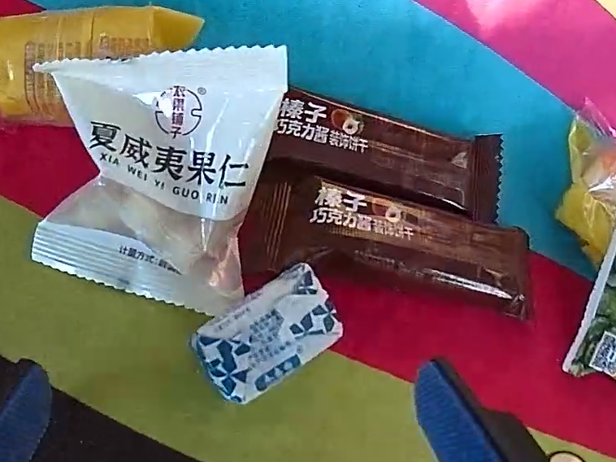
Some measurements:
Input: Name the side of the yellow packet at [31, 58] where the white nut packet at [164, 176] is, left or right.
Output: right
Input: In a pixel editor, which arrow, right or left, would you hold to drag a marker placed on the small blue-and-white packet at [266, 333] over to the white nut packet at [164, 176]?
Output: left
